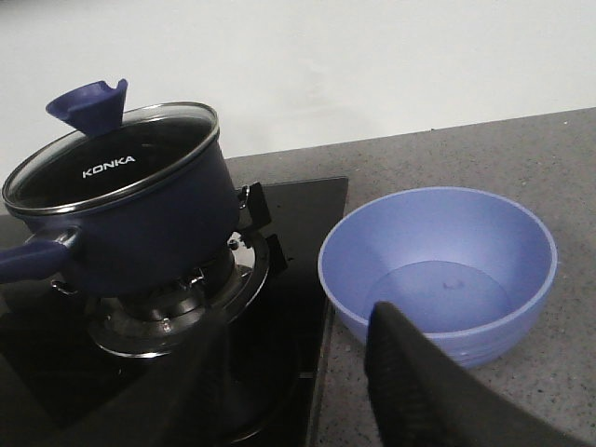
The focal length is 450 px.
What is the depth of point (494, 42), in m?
0.537
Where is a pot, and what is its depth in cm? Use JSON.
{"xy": [127, 202], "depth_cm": 30.0}
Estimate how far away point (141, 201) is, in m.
0.305
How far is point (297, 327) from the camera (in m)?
0.361
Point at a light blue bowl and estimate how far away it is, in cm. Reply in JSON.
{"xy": [462, 258], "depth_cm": 36.4}
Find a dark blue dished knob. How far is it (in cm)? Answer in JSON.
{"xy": [91, 107], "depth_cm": 34.2}
